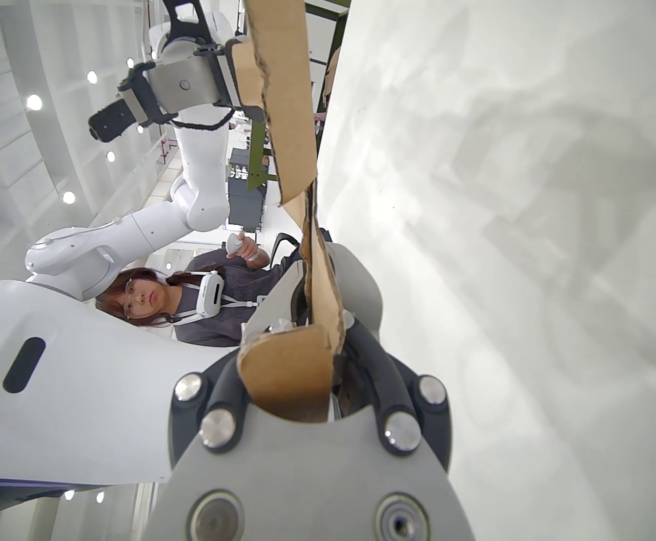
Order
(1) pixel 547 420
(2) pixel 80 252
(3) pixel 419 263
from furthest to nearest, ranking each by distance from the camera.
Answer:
1. (2) pixel 80 252
2. (3) pixel 419 263
3. (1) pixel 547 420

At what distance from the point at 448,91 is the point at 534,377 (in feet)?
0.810

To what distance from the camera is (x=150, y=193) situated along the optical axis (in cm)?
568.9

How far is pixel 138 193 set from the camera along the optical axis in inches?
214.25

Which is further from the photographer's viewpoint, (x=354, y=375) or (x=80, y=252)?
(x=80, y=252)

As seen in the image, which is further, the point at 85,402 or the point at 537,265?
the point at 85,402

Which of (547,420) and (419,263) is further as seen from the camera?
(419,263)

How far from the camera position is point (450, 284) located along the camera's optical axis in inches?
8.63

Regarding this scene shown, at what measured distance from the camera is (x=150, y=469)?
32.2 cm

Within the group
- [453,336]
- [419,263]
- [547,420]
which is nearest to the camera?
[547,420]

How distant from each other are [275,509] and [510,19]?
29.1 centimetres

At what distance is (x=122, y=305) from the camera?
0.879 m

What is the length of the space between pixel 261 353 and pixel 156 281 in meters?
1.065

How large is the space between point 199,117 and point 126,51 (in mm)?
7224

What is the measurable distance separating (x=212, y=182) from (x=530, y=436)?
0.548 m

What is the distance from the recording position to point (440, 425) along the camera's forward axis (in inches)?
2.37

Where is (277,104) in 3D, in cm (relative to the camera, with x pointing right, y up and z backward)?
(-1.2, 4.6, -7.2)

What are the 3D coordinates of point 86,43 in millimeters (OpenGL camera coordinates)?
(-4057, 3792, -3805)

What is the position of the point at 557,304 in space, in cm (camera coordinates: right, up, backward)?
(14.2, -2.7, -13.4)

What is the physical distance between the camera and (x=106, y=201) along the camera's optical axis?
472.8 cm

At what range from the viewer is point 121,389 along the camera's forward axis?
0.324 metres

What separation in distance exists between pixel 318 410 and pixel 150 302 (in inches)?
40.69

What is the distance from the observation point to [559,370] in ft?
0.426
